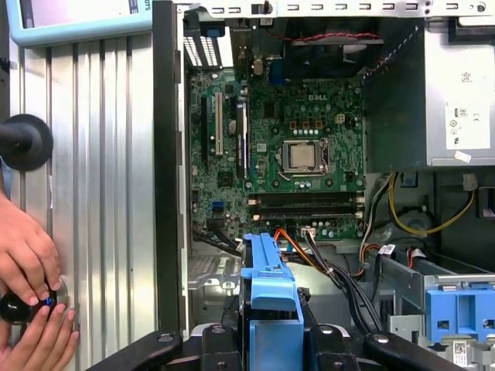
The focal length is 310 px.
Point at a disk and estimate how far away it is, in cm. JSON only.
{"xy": [270, 287], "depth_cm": 12.2}
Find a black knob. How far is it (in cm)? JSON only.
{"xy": [15, 308], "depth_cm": 39.6}
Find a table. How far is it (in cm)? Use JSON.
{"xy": [109, 194], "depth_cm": 45.0}
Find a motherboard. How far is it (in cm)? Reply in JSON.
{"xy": [286, 148], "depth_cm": 42.6}
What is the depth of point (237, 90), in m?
0.430
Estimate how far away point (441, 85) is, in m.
0.292
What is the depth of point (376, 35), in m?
0.294
